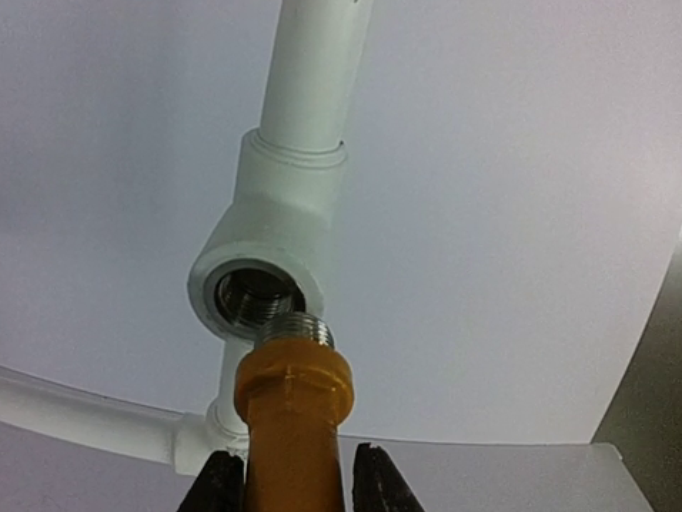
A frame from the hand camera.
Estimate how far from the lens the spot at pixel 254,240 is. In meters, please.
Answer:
Roughly 0.131m.
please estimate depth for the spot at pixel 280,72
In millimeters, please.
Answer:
Around 131mm.
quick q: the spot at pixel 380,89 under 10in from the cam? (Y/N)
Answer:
N
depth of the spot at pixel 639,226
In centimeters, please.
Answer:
The camera is 55.1cm from the spot at pixel 639,226.
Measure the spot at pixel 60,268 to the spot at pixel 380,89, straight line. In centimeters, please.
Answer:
Somewhere around 41.0cm.
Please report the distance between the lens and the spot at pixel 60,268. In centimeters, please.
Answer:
Close to 50.8cm.
